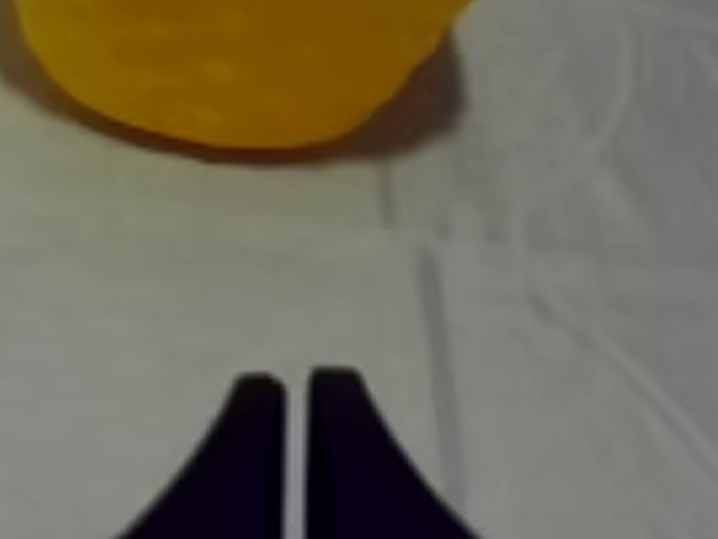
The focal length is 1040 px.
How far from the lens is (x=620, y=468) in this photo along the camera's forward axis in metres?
0.32

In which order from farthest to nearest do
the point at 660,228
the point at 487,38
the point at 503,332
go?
the point at 487,38 → the point at 660,228 → the point at 503,332

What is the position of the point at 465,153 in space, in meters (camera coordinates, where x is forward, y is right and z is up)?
(0.385, 0.040, 0.043)

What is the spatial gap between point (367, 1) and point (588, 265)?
0.13 meters

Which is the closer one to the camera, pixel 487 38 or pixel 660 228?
pixel 660 228

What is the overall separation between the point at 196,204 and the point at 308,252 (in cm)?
4.0

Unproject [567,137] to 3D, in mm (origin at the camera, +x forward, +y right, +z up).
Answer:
(407, 83, 52)

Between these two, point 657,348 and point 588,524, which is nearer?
point 588,524

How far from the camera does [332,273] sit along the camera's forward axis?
0.33 meters

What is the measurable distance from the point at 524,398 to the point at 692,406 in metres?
0.06

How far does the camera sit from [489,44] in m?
0.43

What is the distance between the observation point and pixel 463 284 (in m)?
0.34

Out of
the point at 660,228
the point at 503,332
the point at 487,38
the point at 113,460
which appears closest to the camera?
the point at 113,460

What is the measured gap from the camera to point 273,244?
33.3 centimetres

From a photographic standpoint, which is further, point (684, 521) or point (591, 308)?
point (591, 308)

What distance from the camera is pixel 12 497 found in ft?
0.85

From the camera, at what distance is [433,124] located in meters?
0.39

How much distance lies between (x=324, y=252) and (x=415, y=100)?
89mm

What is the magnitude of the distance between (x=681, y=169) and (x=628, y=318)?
3.67 inches

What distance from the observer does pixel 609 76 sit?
0.44 meters

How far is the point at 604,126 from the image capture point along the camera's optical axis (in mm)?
416

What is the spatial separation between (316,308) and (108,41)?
0.10m

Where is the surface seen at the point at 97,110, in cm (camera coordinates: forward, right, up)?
(34.9, -9.1, 5.5)
